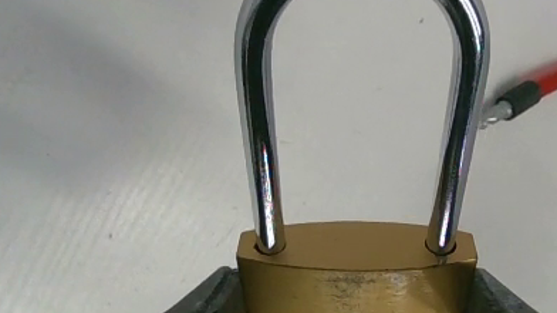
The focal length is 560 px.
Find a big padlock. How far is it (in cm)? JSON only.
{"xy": [345, 298], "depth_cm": 12.7}
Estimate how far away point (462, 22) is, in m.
0.101
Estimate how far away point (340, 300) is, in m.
0.127
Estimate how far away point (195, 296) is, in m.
0.118
